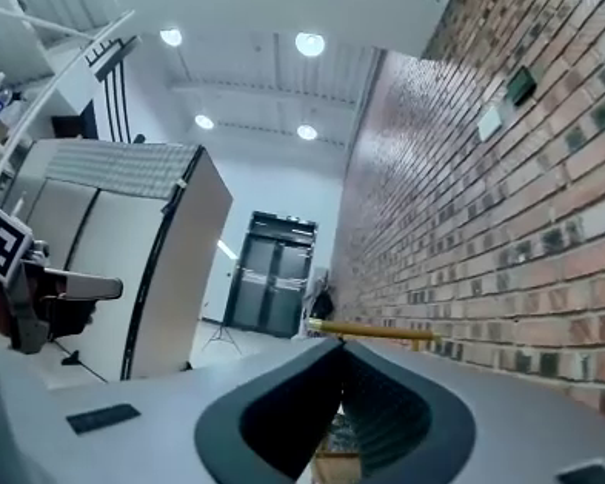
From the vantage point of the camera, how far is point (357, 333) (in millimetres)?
566

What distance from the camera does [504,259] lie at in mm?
436

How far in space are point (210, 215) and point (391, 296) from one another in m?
1.67

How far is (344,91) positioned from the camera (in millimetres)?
5019

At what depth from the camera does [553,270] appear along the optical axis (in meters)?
0.29

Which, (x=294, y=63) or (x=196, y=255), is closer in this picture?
(x=196, y=255)

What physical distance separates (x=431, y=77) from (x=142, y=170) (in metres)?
2.15

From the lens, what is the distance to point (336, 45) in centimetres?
383.4

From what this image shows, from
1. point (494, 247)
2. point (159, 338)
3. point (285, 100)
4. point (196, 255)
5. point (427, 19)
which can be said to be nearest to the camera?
point (494, 247)

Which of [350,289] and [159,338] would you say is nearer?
[159,338]

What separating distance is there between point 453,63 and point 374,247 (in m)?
1.35

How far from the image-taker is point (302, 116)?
6047 millimetres

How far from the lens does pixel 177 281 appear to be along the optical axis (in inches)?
68.66

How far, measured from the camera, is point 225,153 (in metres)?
6.98

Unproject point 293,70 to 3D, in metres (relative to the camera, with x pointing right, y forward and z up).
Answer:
(-0.351, 4.720, 4.039)

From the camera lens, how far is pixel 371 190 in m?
2.30

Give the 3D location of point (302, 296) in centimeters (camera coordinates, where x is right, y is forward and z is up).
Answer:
(-1.9, 602.4, -142.0)

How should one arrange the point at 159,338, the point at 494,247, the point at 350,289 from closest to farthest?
the point at 494,247 → the point at 159,338 → the point at 350,289

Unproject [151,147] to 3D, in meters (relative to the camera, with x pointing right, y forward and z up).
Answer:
(-1.297, 1.749, 0.763)

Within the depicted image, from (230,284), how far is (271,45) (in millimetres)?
5685

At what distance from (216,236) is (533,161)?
238.0 centimetres

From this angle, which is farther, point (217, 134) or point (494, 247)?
point (217, 134)

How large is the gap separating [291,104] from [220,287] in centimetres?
512.9
